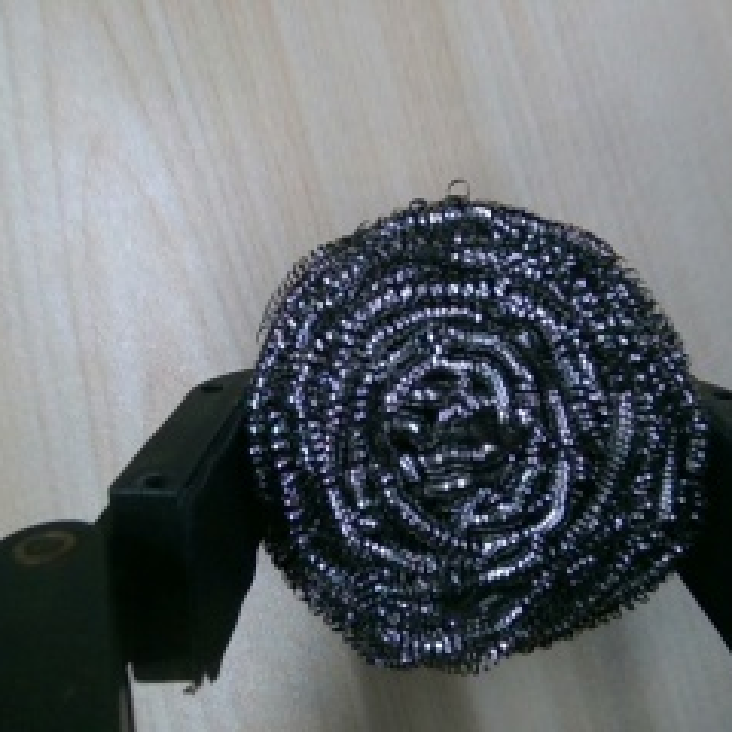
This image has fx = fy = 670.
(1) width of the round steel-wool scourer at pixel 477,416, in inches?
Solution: 1.8 in
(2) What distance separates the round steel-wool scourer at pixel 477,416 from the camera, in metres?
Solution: 0.063 m
